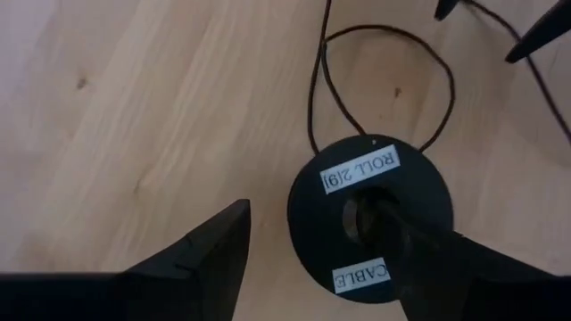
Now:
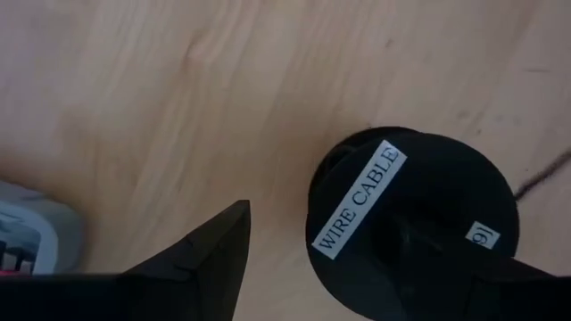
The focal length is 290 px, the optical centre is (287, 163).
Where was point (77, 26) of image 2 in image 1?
[47, 167]
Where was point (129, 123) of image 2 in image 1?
[84, 246]
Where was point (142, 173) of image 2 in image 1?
hidden
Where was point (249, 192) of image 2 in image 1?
hidden
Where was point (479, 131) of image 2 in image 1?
hidden
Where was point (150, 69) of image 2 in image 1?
[105, 200]
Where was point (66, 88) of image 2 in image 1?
[30, 218]
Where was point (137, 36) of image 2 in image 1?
[97, 173]
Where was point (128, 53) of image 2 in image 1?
[88, 187]
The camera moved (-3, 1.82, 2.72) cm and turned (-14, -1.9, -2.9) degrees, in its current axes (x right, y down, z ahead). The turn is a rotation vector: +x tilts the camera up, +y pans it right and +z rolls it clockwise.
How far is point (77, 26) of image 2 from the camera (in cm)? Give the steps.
Match in image 1: (47, 167)
Lens distortion: small
Corrected for the turn = (47, 167) rotated by (14, 1.9, 2.9) degrees = (57, 84)
Disparity in y = 84 - 26 = 58 px
Pixels from centre = 84 - 163 = -79 px
Depth = (focal length * move down - pixels from centre * move ahead) / disparity = (290 * 1.82 - (-79) * 2.72) / 58 = (527.8 - (-214.88)) / 58 = 742.68 / 58 = 12.8 cm
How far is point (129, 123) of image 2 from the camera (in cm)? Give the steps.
Match in image 1: (84, 246)
Lens distortion: small
Corrected for the turn = (84, 246) rotated by (14, 1.9, 2.9) degrees = (103, 163)
Disparity in y = 163 - 123 = 40 px
Pixels from centre = 163 - 163 = 0 px
Depth = (focal length * move down - pixels from centre * move ahead) / disparity = (290 * 1.82 - 0 * 2.72) / 40 = (527.8 - 0) / 40 = 527.8 / 40 = 13.2 cm
